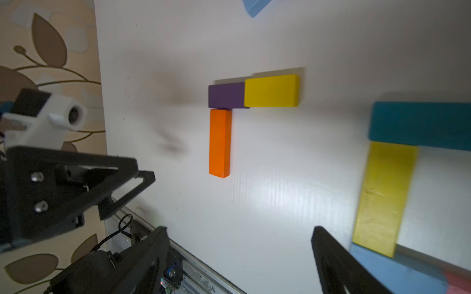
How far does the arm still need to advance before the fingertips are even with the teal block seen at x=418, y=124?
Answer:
0.054 m
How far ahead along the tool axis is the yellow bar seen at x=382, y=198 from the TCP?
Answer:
0.045 m
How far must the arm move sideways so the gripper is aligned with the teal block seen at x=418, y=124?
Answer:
right 0.133 m
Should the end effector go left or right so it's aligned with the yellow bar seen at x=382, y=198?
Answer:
right
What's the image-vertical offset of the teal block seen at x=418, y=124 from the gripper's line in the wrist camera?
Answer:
up 0.046 m
